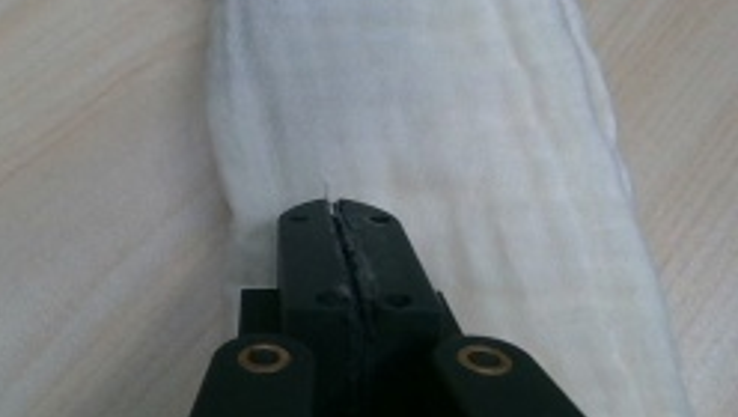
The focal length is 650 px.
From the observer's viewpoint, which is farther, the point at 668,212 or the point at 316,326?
the point at 668,212

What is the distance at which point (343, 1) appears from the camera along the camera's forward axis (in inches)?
4.94

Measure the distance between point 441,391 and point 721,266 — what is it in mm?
84

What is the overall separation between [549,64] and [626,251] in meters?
0.037

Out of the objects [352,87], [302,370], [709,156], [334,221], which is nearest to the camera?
[302,370]

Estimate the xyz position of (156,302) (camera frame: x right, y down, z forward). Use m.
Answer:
(-0.038, 0.017, 0.112)

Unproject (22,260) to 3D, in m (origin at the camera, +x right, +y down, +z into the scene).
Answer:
(-0.064, 0.010, 0.111)

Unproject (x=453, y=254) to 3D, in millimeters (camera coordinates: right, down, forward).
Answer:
(13, 7, 105)

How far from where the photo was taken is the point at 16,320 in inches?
4.22

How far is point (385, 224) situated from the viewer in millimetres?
96

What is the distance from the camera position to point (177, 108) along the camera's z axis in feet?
0.415

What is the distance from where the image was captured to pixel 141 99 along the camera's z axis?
0.413 feet

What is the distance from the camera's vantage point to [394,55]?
0.398ft

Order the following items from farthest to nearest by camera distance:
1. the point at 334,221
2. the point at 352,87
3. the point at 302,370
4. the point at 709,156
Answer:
1. the point at 709,156
2. the point at 352,87
3. the point at 334,221
4. the point at 302,370

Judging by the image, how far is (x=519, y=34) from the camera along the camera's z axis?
126mm

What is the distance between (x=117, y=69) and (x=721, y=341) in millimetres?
126

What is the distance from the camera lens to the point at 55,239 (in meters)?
0.113

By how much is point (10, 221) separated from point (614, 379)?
106 mm

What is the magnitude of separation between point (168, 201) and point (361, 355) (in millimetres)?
58

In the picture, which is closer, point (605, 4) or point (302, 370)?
point (302, 370)

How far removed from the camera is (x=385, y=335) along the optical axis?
0.078 metres

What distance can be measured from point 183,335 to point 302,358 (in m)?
0.048

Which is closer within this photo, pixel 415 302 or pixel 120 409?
pixel 415 302
